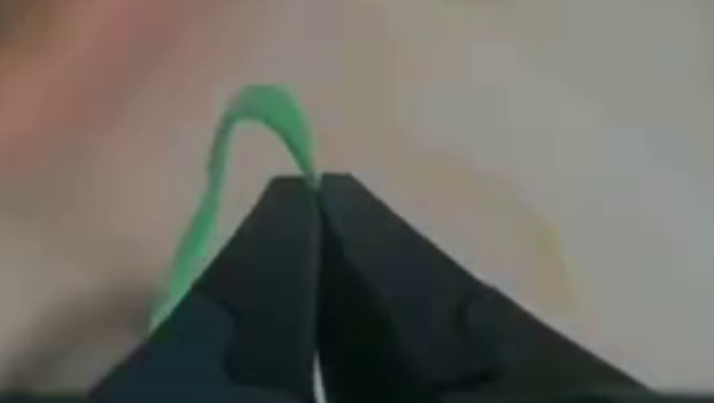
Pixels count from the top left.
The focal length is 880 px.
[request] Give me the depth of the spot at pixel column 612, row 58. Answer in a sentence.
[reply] The spot at pixel column 612, row 58 has a depth from the camera of 11.0in.
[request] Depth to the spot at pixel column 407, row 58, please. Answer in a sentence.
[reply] The camera sees the spot at pixel column 407, row 58 at a depth of 10.9in.
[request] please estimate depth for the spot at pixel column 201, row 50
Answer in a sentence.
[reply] Measured from the camera, the spot at pixel column 201, row 50 is 10.7in away.
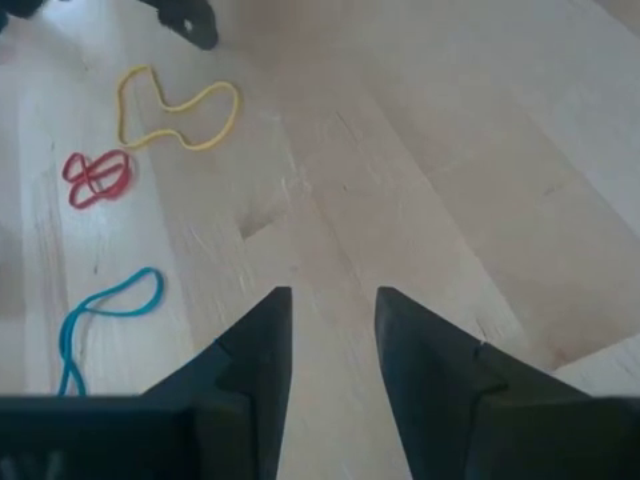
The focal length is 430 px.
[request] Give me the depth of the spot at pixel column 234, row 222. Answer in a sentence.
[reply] The spot at pixel column 234, row 222 has a depth from the camera of 9.2in.
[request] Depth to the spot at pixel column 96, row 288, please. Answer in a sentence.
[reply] The camera sees the spot at pixel column 96, row 288 at a depth of 10.6in.
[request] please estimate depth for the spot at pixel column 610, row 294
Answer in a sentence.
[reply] Measured from the camera, the spot at pixel column 610, row 294 is 5.9in away.
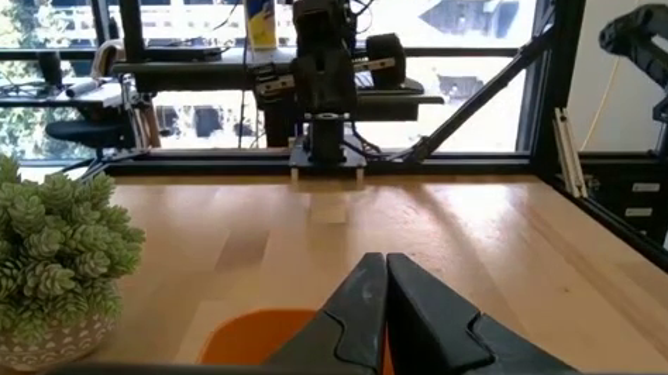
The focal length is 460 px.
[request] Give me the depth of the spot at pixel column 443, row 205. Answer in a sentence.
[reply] The spot at pixel column 443, row 205 has a depth from the camera of 25.3in.
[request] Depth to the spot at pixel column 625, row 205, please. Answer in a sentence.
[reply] The camera sees the spot at pixel column 625, row 205 at a depth of 30.3in.
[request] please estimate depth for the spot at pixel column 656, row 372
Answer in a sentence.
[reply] Measured from the camera, the spot at pixel column 656, row 372 is 13.0in away.
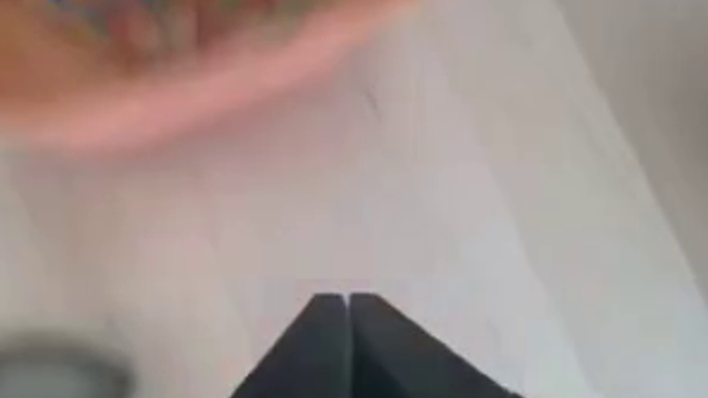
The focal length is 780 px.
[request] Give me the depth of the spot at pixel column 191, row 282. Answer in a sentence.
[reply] The spot at pixel column 191, row 282 has a depth from the camera of 9.1in.
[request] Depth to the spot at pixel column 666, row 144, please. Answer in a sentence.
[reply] The camera sees the spot at pixel column 666, row 144 at a depth of 10.7in.
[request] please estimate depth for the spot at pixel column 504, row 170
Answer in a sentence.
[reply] Measured from the camera, the spot at pixel column 504, row 170 is 10.2in away.
